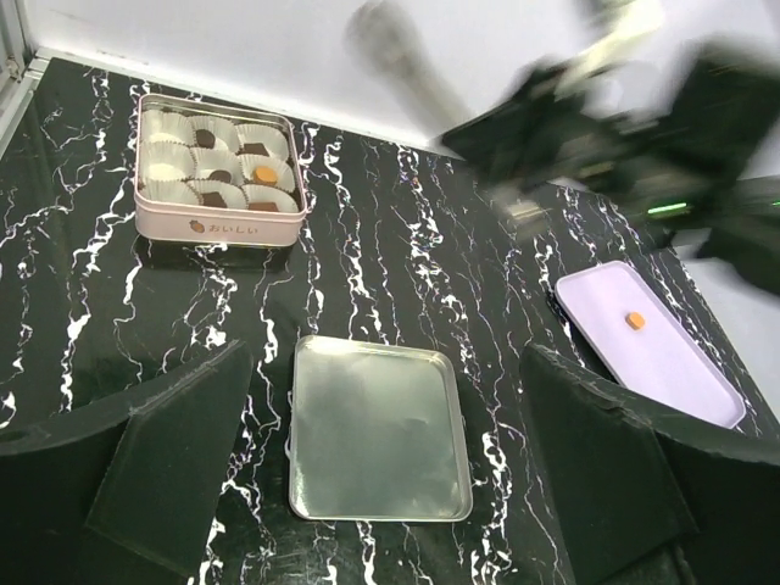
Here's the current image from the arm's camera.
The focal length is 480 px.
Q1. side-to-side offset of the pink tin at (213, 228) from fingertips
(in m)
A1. 0.198m left

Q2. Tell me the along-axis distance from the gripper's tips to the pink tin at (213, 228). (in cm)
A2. around 31.6cm

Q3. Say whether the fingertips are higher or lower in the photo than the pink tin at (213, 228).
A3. lower

